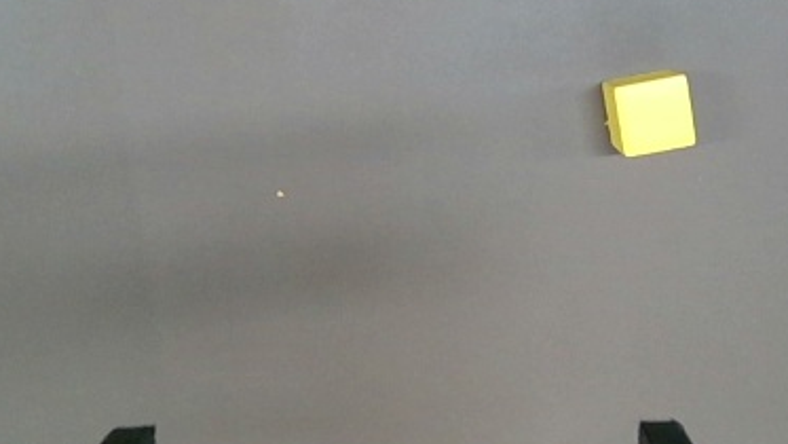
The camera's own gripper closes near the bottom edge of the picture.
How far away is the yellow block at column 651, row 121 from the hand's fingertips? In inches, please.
~16.6 in
